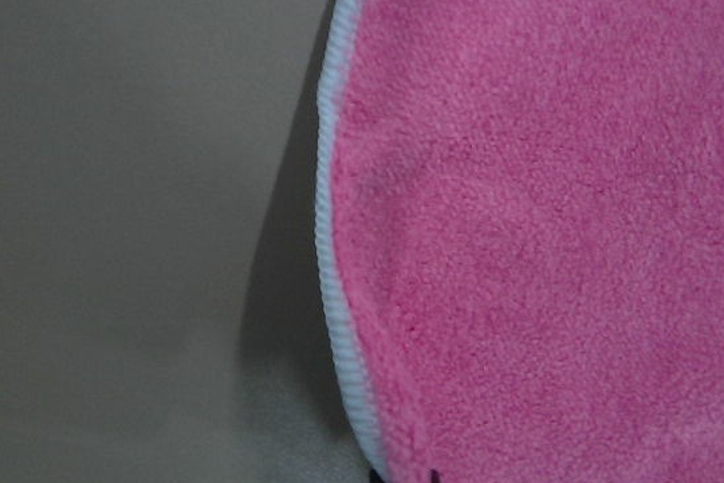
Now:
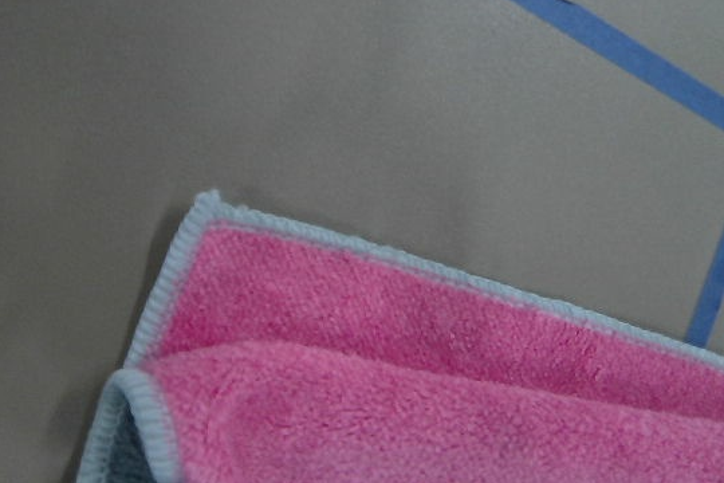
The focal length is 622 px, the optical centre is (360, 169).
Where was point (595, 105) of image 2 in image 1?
out of view
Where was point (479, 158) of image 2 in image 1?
out of view
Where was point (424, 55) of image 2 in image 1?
out of view
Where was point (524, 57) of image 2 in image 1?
out of view
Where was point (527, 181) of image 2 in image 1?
out of view
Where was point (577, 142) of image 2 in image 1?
out of view
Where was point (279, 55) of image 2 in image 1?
out of view
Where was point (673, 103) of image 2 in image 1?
out of view
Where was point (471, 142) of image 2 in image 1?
out of view
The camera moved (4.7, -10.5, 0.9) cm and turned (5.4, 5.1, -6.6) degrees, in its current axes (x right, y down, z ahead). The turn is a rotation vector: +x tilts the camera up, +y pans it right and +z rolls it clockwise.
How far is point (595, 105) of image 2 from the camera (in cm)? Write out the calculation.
In image 1: out of view, so can't triangulate
Depth ≈ 19.5 cm
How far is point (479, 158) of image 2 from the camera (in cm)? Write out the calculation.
In image 1: out of view, so can't triangulate
Depth ≈ 18.4 cm
